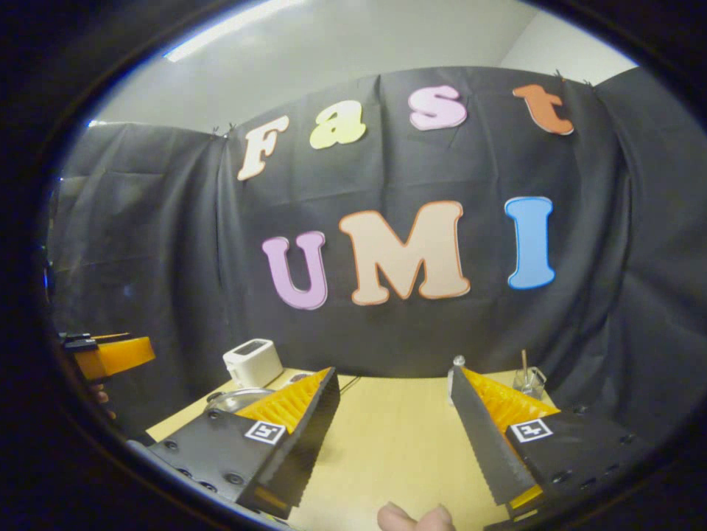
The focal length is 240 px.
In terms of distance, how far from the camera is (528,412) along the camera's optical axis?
0.06m

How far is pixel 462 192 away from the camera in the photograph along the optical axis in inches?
23.19

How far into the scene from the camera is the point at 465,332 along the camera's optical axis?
0.65 m

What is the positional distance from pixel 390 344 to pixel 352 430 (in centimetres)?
35.2

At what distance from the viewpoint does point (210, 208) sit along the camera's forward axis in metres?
0.94

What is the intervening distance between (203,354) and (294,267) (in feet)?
2.17

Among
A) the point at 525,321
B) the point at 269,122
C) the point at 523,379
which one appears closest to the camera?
the point at 523,379

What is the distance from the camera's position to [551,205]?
1.599ft

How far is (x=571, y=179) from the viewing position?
44.1 centimetres

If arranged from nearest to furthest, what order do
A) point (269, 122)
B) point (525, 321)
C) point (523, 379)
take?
1. point (523, 379)
2. point (525, 321)
3. point (269, 122)

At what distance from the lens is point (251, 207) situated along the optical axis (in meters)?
0.87

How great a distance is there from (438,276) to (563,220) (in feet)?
1.47

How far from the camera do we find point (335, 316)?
801 millimetres

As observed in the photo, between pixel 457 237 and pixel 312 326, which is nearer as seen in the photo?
pixel 457 237

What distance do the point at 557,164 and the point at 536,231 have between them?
0.27 meters

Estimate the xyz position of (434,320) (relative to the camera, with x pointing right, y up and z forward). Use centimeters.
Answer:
(24.5, -19.4, 67.7)

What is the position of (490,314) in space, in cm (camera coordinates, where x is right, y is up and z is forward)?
(41.1, -17.0, 61.0)

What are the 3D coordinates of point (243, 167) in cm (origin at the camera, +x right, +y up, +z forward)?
(-51.7, 49.3, 89.4)

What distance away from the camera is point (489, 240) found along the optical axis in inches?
22.86

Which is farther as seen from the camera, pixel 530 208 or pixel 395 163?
pixel 395 163

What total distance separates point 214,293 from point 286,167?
2.246 feet

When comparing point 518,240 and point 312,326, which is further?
point 312,326

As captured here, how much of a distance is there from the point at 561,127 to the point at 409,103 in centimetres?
54.9
